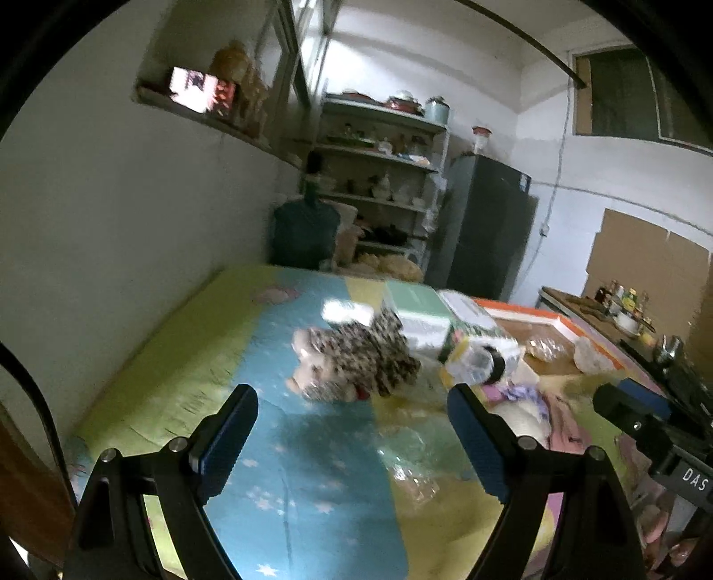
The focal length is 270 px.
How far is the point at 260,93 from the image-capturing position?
444mm

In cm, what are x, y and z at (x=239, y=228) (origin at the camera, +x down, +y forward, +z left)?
(-19.2, 57.5, 26.7)

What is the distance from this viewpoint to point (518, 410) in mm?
197

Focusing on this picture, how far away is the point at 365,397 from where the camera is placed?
9.51 inches

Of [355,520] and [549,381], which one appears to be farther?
[549,381]

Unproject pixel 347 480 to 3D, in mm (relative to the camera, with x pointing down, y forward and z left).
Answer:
(115, 161, 4)

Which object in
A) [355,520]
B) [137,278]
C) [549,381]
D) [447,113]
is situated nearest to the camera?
[355,520]

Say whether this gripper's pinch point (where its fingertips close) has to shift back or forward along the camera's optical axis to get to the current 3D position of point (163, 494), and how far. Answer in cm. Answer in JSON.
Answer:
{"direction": "back", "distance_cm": 8.5}

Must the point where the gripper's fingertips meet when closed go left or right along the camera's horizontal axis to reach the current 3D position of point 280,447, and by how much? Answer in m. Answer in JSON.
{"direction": "left", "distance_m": 0.054}

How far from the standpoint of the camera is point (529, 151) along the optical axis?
1.850 metres

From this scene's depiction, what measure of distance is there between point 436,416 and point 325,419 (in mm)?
101

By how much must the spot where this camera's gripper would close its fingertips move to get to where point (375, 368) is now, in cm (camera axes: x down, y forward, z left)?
(0.8, 7.3, -1.6)

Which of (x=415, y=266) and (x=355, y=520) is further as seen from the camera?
(x=415, y=266)

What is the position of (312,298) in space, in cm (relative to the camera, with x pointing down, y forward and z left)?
(-2.0, 42.1, 6.4)

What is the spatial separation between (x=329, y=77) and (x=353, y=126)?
56.3 cm

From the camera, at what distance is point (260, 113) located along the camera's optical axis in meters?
0.501

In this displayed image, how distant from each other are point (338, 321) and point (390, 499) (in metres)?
0.172

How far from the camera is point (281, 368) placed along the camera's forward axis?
0.259 m

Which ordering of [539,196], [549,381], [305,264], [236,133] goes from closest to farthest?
[549,381], [236,133], [305,264], [539,196]

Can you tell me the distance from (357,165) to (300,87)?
32.53 inches

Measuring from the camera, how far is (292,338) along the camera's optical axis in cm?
31.1

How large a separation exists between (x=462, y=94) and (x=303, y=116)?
1506 millimetres

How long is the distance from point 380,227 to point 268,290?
1859 mm

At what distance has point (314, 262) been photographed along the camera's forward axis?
1066 mm

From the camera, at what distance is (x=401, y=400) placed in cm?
24.4

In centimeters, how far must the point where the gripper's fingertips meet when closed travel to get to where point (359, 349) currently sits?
9.4

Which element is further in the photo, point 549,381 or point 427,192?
point 427,192
